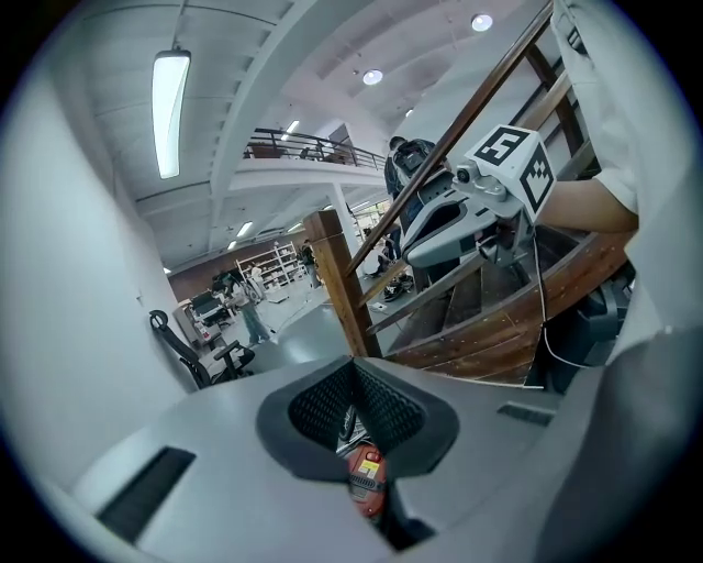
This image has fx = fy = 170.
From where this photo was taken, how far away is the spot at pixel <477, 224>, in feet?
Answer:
0.5
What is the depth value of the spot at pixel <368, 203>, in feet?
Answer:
18.3
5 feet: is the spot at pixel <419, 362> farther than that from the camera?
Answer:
no
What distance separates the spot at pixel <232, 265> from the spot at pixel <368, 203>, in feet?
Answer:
18.1
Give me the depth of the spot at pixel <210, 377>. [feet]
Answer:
3.1
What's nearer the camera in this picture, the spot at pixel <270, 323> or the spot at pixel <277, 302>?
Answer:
spot at pixel <270, 323>
